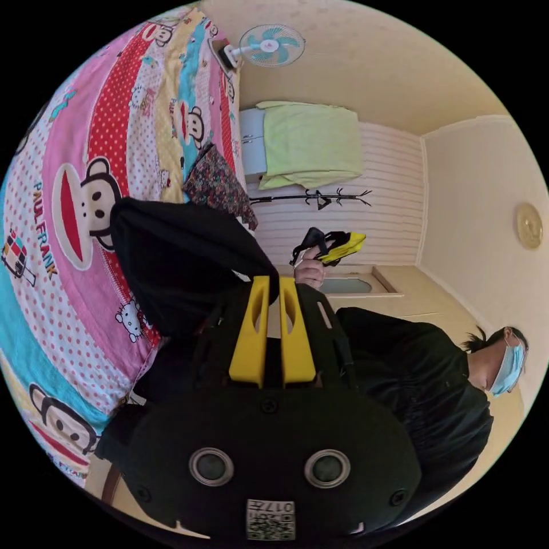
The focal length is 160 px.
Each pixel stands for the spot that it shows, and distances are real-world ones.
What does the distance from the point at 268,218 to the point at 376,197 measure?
1613mm

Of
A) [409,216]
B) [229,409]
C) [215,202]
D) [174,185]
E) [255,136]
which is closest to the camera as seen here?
[229,409]

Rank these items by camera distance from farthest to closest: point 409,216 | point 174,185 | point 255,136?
point 409,216 > point 255,136 > point 174,185

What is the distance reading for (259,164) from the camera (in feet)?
5.193

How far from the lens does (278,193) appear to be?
6.479 ft

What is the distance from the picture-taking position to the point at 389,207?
74.57 inches

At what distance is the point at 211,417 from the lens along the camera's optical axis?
0.041 metres

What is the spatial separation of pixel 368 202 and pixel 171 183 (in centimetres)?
237.5

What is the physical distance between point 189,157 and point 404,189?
2.755 metres

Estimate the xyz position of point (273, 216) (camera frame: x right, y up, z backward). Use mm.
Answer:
(-41, 919, -2188)

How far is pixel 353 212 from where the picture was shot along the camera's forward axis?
2.010 metres

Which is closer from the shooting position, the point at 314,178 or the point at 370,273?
the point at 314,178

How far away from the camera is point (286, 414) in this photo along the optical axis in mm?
44

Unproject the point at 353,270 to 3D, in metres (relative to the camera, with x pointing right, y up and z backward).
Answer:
(1.299, 0.169, -2.519)

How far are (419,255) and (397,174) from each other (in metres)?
1.516

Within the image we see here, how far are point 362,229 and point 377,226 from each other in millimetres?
262

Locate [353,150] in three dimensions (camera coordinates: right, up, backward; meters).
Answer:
(0.938, 1.574, -1.413)

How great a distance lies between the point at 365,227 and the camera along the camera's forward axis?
2107 millimetres

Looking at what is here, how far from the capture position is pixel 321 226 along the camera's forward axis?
218.3 cm

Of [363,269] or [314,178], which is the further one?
[363,269]

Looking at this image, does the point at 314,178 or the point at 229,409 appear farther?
the point at 314,178

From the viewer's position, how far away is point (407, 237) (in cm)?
210.0

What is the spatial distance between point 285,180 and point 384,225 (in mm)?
1621
